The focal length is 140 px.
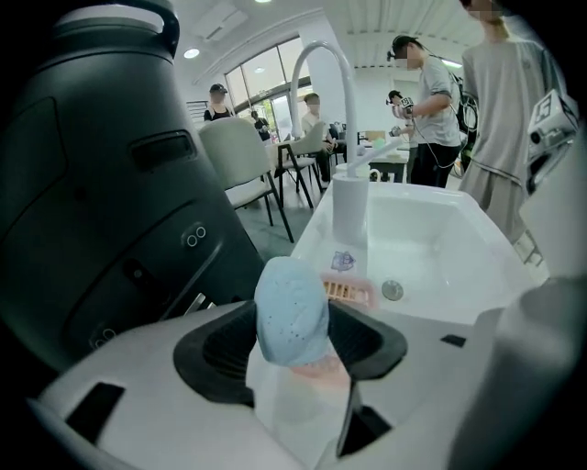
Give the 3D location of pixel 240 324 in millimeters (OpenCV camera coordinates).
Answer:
(-36, 64, 84)

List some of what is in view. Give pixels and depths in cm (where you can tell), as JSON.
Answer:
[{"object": "soap dish", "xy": [353, 292], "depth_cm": 16.0}, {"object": "emblem", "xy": [343, 261], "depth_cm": 20.5}, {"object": "sink", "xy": [440, 229]}]

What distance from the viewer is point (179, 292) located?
0.19 m

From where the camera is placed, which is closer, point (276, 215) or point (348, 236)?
point (348, 236)

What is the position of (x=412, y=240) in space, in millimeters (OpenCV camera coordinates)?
(370, 16, 346)

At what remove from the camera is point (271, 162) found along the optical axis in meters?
1.19

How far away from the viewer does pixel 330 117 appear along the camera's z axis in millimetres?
3196

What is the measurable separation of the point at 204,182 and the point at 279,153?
1102 millimetres

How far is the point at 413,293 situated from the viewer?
0.27 metres

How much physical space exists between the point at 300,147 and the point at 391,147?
1146 mm

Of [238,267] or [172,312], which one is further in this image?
[238,267]

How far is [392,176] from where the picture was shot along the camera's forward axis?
0.84 metres

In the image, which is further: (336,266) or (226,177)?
(226,177)

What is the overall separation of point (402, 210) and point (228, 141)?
24.66 inches

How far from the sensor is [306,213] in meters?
1.35

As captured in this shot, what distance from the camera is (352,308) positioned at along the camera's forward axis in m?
0.09

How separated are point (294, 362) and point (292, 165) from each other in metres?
1.32

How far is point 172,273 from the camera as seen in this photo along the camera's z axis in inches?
7.16
